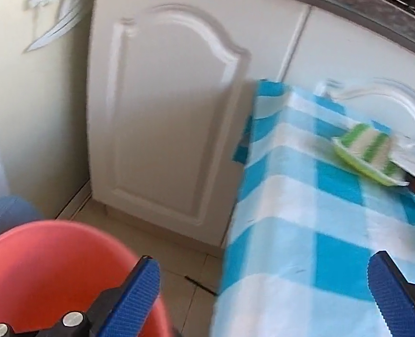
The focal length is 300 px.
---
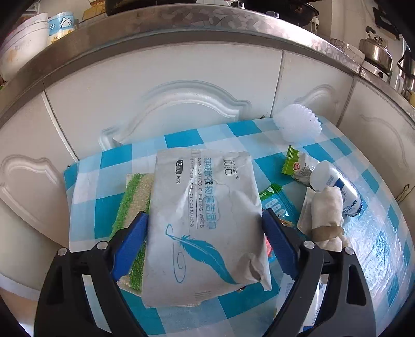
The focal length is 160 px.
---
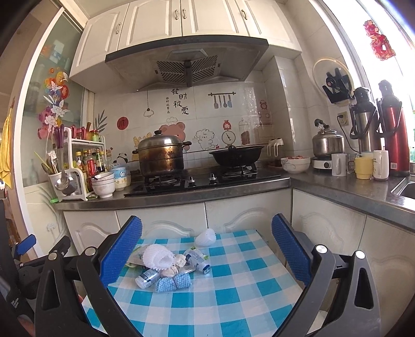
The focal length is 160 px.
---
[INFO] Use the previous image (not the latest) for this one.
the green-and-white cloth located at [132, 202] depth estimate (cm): 15
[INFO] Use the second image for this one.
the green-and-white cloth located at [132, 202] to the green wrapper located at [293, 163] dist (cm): 21
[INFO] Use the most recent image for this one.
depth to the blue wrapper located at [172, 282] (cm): 34
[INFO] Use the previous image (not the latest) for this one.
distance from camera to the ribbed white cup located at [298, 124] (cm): 22
